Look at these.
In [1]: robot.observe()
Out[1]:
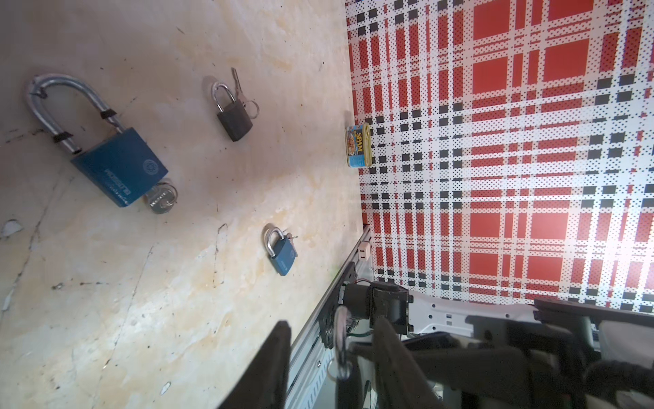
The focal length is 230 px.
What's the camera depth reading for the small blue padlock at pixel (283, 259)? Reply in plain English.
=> It's 11.9 inches away.
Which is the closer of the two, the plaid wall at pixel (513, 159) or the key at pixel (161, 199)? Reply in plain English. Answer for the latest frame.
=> The key is nearer.
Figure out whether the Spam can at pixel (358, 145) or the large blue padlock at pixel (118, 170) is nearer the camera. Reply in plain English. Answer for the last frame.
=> The large blue padlock, I think.
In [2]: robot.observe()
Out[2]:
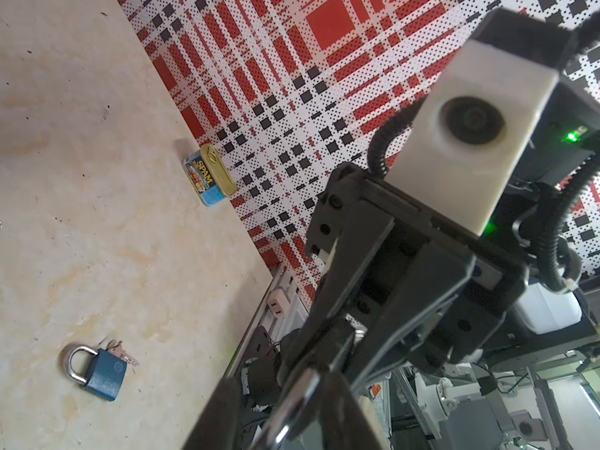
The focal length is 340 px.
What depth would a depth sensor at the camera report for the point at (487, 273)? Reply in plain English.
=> I'd estimate 6.6 inches.
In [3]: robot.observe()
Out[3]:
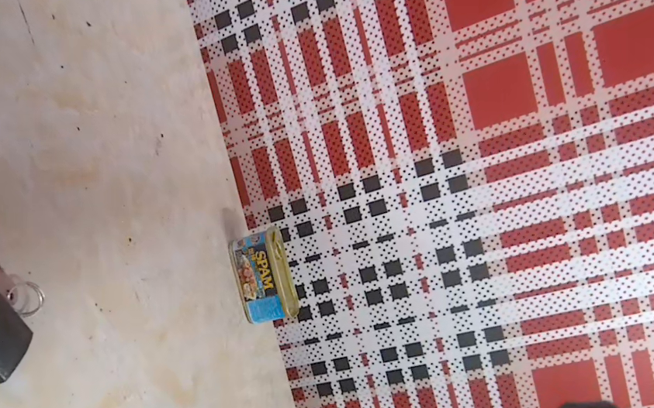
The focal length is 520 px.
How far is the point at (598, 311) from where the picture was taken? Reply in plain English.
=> Estimated at 27.4 inches.
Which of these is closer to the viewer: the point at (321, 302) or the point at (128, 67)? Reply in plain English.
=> That's the point at (128, 67).
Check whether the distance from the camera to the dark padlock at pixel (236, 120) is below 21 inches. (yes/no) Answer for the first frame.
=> yes
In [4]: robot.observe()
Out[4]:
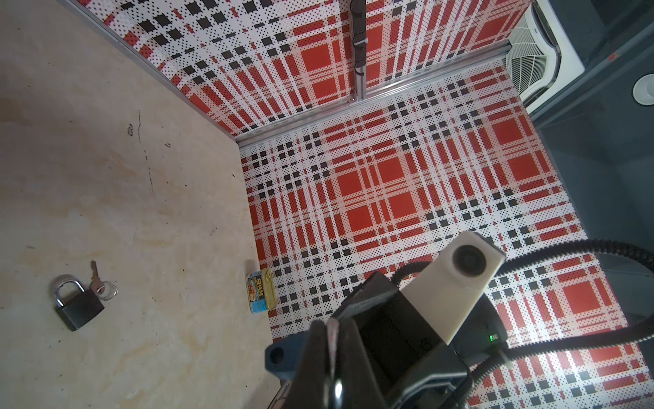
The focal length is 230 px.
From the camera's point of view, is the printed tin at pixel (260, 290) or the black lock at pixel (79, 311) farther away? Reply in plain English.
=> It would be the printed tin.
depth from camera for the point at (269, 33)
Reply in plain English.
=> Somewhere near 20.6 inches.
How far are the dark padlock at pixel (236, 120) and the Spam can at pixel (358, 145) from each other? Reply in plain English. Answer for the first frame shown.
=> Somewhere around 14.5 inches.
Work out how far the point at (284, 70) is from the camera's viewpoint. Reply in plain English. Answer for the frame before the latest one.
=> It's about 28.6 inches away.
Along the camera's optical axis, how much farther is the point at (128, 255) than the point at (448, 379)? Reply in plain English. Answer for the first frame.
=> It's 2.0 inches farther away.
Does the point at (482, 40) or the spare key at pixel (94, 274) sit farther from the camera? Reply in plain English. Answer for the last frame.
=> The point at (482, 40) is deeper.
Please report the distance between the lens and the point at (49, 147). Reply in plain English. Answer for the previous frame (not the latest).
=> About 12.6 inches from the camera.
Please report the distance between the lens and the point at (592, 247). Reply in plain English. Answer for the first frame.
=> It's roughly 22.5 inches from the lens.
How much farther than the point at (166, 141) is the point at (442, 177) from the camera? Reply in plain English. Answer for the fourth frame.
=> About 10.5 inches.
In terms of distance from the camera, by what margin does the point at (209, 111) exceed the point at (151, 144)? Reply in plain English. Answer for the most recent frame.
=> Around 9.8 inches, I think.
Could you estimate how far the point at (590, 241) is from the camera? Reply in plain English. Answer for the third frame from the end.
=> Its depth is about 27.1 inches.
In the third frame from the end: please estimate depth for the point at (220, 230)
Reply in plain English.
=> It's roughly 25.7 inches from the lens.
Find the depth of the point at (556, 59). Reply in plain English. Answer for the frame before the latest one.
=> Close to 26.9 inches.
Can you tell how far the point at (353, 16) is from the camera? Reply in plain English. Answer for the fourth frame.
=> Maybe 19.2 inches.
